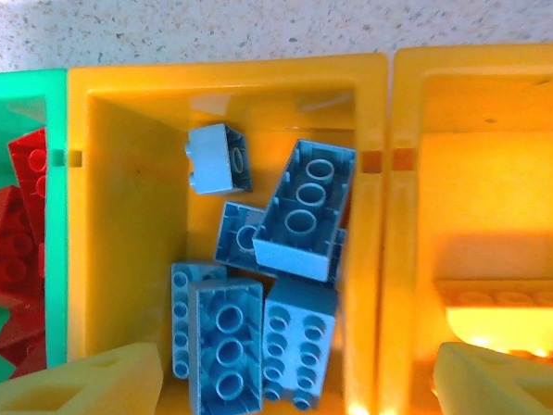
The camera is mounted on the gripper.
**Question:** What side-to-side motion aligns the claw with the yellow bin at column 138, row 220? (in inches) Roughly is fine.
**Answer:** About 3 inches left, I think.

**Question:** The blue brick at column 227, row 306 - right of the hand or not? (yes/no)
**Answer:** no

**Question:** How much further along its pointing direction must the tool tip go to reach the level of the yellow bin at column 138, row 220? (in inches) Roughly is fine.
**Answer:** About 3 inches along the axis.

